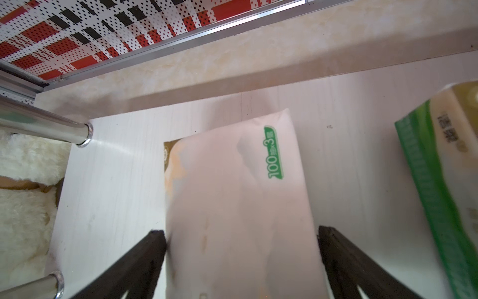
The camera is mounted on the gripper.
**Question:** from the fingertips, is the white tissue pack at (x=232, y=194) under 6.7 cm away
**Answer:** Yes.

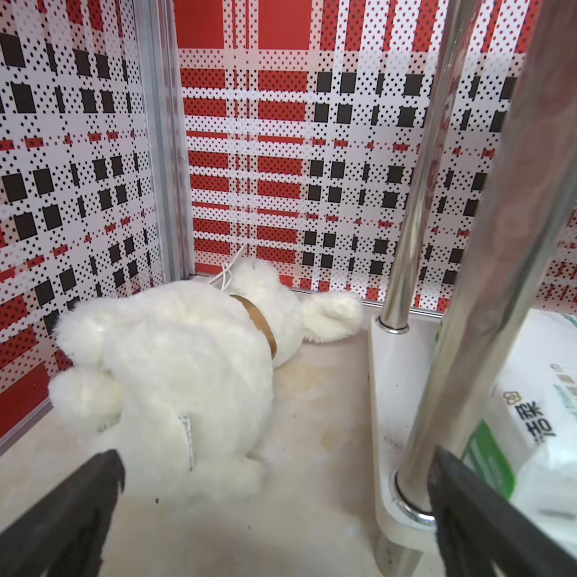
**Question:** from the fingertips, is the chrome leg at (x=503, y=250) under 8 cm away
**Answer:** No.

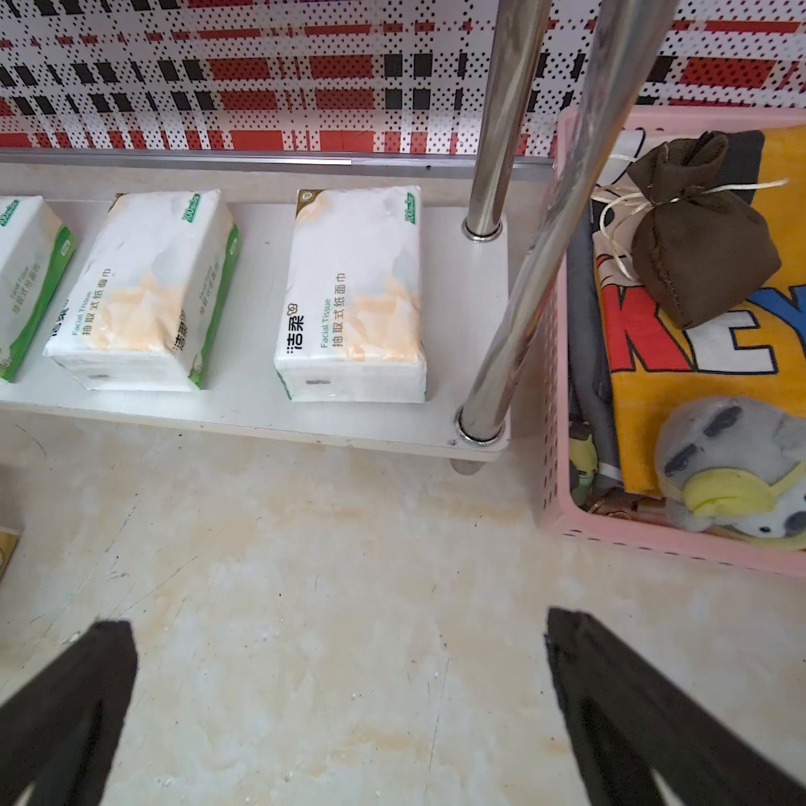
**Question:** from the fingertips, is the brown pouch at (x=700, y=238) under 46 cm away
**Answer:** Yes.

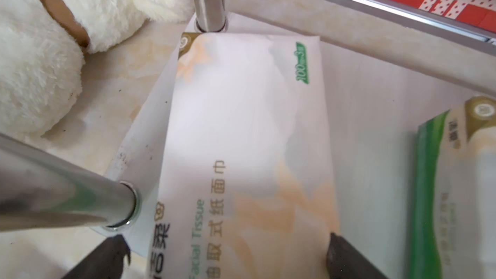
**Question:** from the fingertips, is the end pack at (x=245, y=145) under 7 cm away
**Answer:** Yes.

